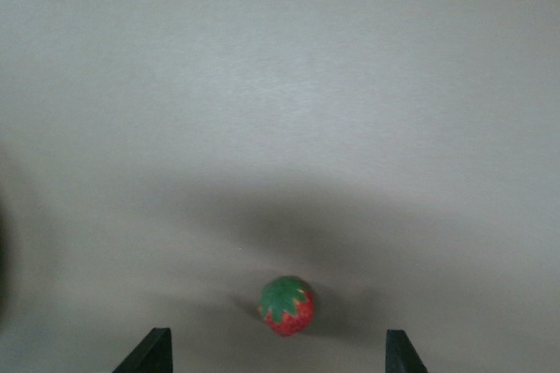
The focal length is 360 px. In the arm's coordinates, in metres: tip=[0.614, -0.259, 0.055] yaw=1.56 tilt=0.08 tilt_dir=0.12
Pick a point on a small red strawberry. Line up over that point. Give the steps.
Small red strawberry: pixel (286, 308)
Spot straight below the gripper: (283, 297)
Offset right in the image ≈ 0.002 m
Offset up in the image ≈ -0.006 m
Image right, in the arm's axes = (cos(yaw), sin(yaw)) = (cos(1.56), sin(1.56)) = (0.011, 1.000)
Image up, in the arm's axes = (-sin(yaw), cos(yaw)) = (-1.000, 0.011)
Move = offset right · image right + offset up · image up = 0.002 · (0.011, 1.000) + (-0.006) · (-1.000, 0.011) = (0.006, 0.002) m
Goal = tip + move = (0.614, -0.259) + (0.006, 0.002) = (0.620, -0.257) m
Length of the move = √(0.006² + 0.002²) = 0.006 m
Lined up to begin with (within 0.02 m)? 0.006 < 0.02, so yes
